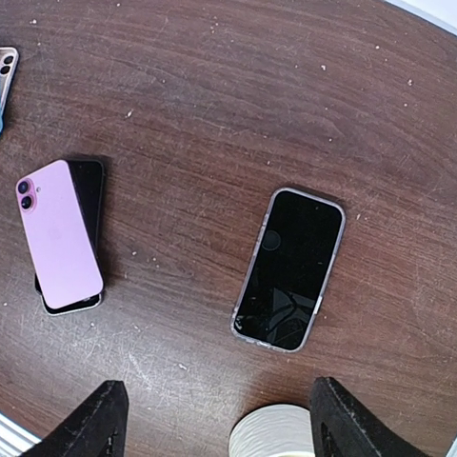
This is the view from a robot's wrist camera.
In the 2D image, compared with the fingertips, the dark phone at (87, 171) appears higher.
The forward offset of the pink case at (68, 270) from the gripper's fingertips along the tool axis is 190 millimeters.
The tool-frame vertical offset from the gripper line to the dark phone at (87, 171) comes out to 12 millimeters up.
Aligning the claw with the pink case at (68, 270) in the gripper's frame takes 146 millimeters left and 72 millimeters down.
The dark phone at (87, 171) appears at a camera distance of 317 millimeters.
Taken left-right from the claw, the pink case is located 146 millimeters left.
